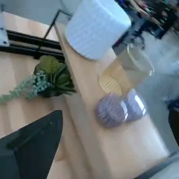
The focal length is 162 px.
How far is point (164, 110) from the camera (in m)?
2.777
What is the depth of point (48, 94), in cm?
40.7
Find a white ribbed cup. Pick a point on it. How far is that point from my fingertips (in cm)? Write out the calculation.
Where the fingertips would meet: at (117, 116), depth ≈ 10.9 cm
White ribbed cup: at (94, 27), depth ≈ 35.2 cm
Forward = object depth - fingertip depth = 35.2 - 10.9 = 24.3 cm
Right of the fingertips ≈ -2.6 cm
Down from the fingertips ≈ -15.4 cm
Straight-line distance = √(forward² + right² + down²) = √(24.3² + (-2.6)² + (-15.4)²) = 28.9 cm
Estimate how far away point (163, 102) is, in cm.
293.6
